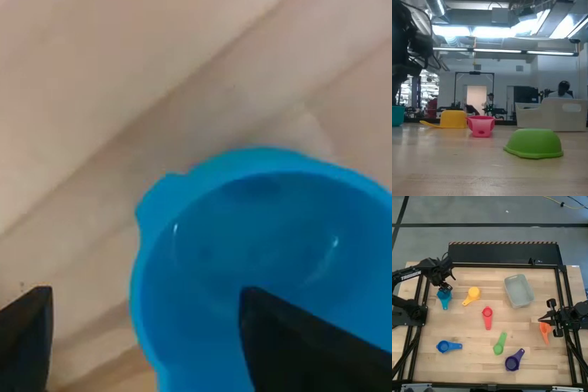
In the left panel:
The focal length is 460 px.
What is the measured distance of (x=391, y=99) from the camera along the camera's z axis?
0.17 meters

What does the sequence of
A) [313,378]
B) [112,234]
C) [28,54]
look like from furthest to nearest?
[112,234] → [28,54] → [313,378]

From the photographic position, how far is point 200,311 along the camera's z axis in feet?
0.56

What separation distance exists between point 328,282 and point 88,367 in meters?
0.10

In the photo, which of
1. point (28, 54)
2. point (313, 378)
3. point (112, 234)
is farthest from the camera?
point (112, 234)

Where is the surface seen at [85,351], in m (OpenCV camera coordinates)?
(-0.047, 0.066, 0.186)

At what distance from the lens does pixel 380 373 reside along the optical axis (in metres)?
0.07

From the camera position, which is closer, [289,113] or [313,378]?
[313,378]

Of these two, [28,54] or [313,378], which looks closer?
[313,378]

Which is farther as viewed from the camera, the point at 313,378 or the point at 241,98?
the point at 241,98

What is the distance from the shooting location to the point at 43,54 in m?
0.15

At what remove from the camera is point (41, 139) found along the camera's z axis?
0.16m

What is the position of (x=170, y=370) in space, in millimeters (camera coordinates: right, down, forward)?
(-7, 49, 128)

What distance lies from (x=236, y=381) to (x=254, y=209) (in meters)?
0.06

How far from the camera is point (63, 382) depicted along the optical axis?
0.19 meters

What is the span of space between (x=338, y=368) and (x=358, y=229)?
99 mm

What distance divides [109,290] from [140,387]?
0.05 metres

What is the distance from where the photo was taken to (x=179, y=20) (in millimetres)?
154

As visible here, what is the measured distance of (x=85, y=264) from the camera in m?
0.17

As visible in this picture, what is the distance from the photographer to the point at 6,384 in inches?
2.53

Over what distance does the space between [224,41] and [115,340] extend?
12.1 cm

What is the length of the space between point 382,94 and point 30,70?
118 millimetres

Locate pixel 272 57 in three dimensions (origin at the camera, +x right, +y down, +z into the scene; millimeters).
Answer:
(23, -45, 160)
